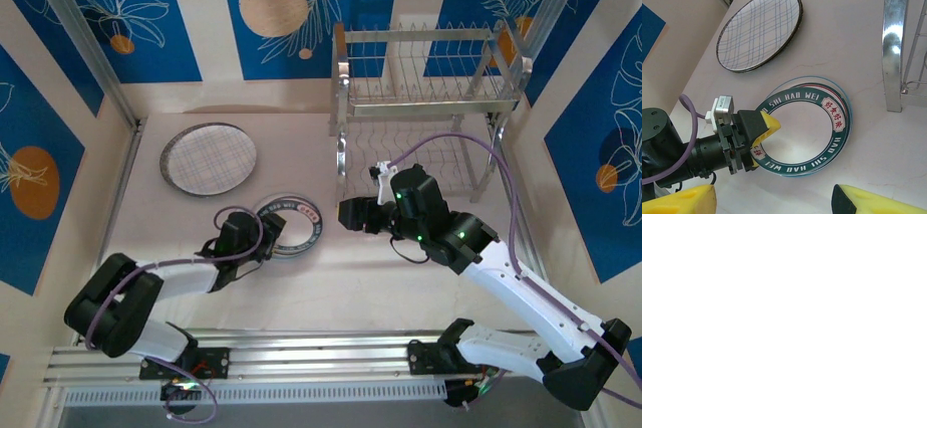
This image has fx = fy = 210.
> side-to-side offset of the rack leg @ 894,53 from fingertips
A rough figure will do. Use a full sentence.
The horizontal offset in the image from the tool tip to the rack leg @ 894,53 is 13 cm to the right.
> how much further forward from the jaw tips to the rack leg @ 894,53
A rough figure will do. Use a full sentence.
Ignoring sideways offset, the rack leg @ 894,53 is ahead of the fingertips along the gripper's axis by 17 cm.
